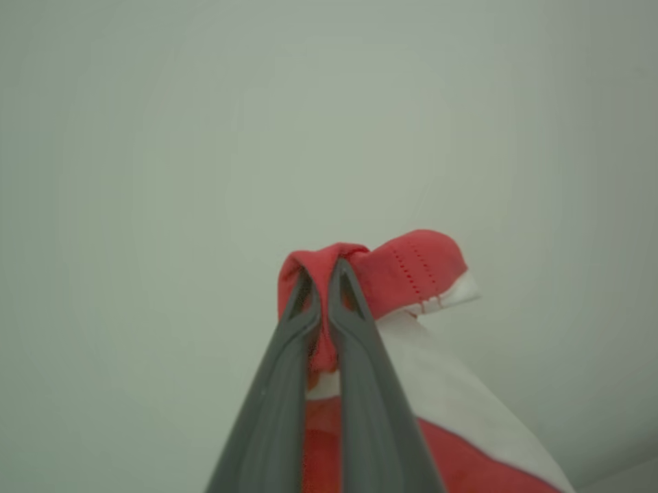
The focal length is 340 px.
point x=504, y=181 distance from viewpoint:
50.4 centimeters
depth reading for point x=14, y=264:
43.5 centimeters
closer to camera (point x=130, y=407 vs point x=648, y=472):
point x=130, y=407
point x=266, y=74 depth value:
46.3 centimeters
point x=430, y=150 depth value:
49.0 centimeters
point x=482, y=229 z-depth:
50.3 centimeters
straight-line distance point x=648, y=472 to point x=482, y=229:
51.7 centimeters
